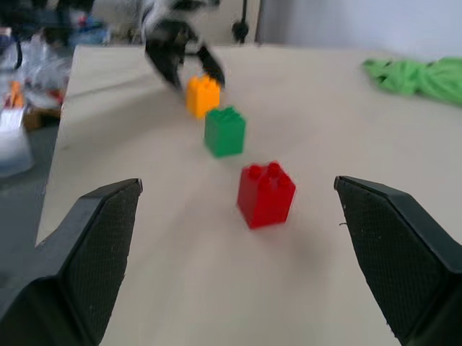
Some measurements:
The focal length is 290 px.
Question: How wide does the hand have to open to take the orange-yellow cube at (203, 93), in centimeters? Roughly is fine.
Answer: Approximately 4 cm.

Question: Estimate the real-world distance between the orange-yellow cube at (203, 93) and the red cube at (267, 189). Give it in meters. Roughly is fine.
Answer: 0.19 m

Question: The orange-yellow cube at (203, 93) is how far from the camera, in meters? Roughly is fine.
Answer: It's about 0.35 m away.

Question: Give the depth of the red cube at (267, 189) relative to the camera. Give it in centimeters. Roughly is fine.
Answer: The camera is 20 cm from the red cube at (267, 189).

